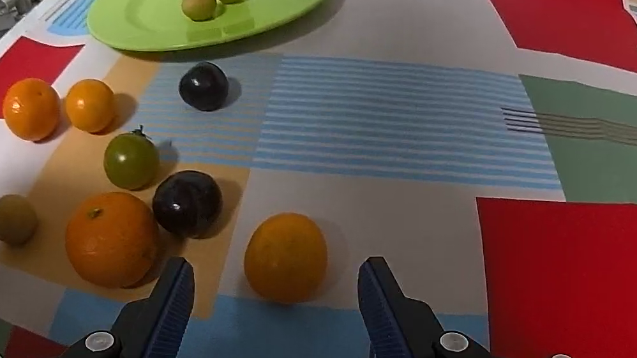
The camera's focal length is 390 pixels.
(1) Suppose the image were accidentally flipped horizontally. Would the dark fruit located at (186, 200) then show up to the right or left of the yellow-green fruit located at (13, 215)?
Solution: Left.
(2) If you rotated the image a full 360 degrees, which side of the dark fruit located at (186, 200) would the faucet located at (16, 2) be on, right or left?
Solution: Left.
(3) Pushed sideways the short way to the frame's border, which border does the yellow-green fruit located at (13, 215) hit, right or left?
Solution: Left.
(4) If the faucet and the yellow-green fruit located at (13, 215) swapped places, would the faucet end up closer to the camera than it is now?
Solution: Yes.
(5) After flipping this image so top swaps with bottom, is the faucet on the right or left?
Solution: Left.
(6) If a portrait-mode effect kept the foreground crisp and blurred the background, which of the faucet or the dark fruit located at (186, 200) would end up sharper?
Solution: The dark fruit.
